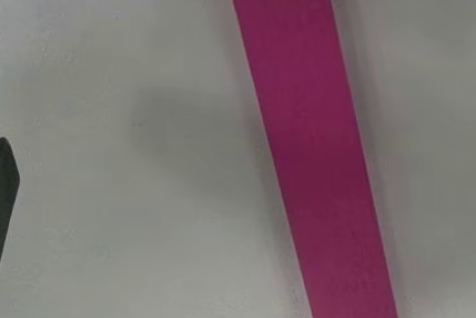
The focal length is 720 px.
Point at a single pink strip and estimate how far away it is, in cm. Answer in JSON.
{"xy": [311, 138], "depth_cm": 14.2}
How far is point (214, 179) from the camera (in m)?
0.150
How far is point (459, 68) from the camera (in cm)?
14.3
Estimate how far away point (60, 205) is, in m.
0.152
